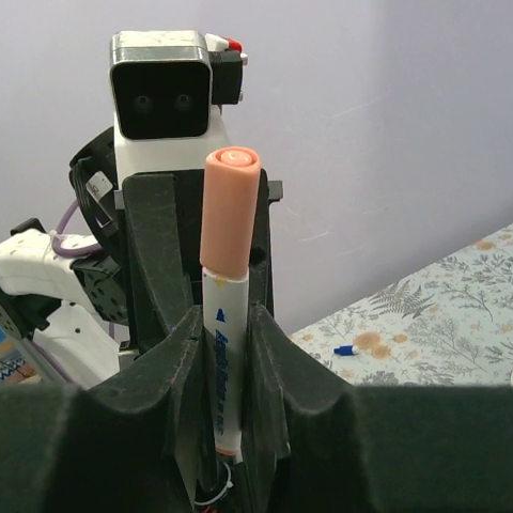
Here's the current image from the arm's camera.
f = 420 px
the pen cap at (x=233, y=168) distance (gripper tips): 6.9 centimetres.
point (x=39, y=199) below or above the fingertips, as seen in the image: Above.
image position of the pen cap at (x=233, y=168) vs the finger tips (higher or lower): Higher.
